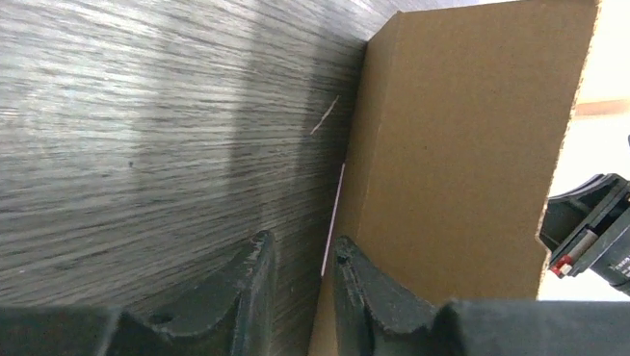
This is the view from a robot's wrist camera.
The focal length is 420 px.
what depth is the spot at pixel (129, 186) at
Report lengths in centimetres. 9.9 cm
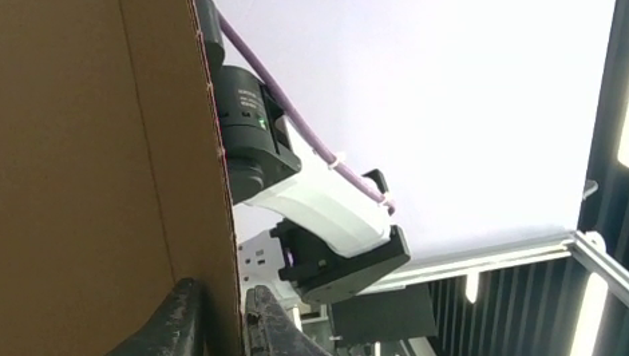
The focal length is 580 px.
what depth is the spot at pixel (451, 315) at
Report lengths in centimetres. 476.7 cm
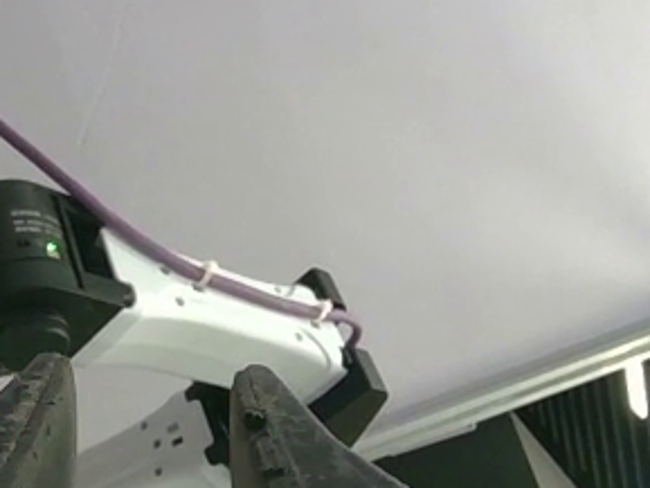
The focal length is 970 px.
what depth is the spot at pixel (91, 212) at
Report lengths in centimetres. 46.0 cm
